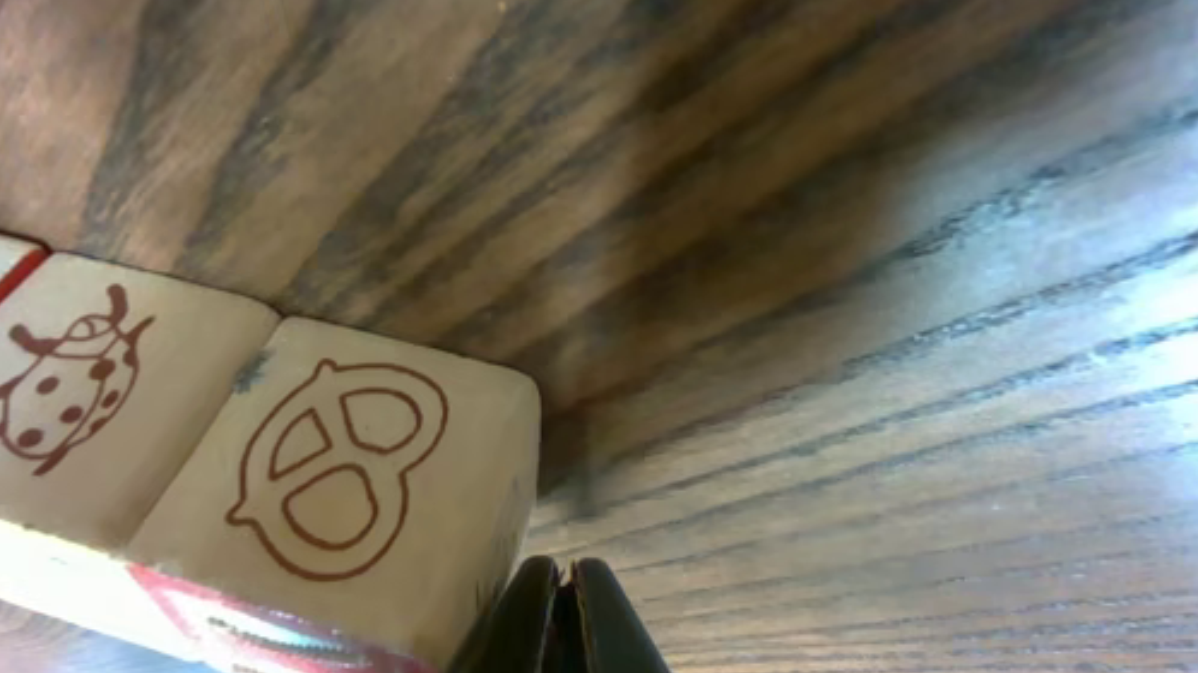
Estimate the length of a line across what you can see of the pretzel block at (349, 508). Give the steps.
Real size ≈ 3.2 cm
Edge pixels: (210, 429), (496, 592)
Size in pixels = √((496 − 210)² + (592 − 429)²) = 329 px
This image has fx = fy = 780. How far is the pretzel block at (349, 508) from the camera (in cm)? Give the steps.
Distance = focal length × real size ÷ size in pixels = 780 × 3.2 ÷ 329 = 7.6 cm
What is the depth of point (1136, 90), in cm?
4.6
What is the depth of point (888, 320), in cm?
6.4
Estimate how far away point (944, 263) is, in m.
0.06
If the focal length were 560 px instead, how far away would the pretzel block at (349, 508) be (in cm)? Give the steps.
Distance = focal length × real size ÷ size in pixels = 560 × 3.2 ÷ 329 = 5.4 cm
